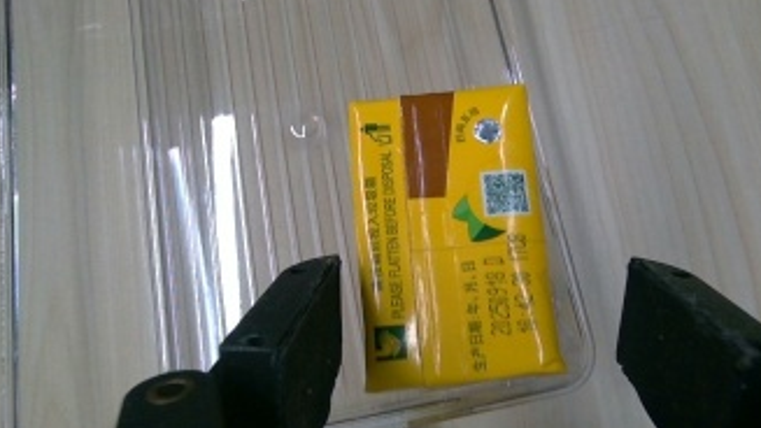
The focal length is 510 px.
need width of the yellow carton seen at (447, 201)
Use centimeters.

4 cm

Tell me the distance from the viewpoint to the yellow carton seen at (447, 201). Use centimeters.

10 cm

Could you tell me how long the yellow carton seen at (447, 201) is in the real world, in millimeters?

61 mm

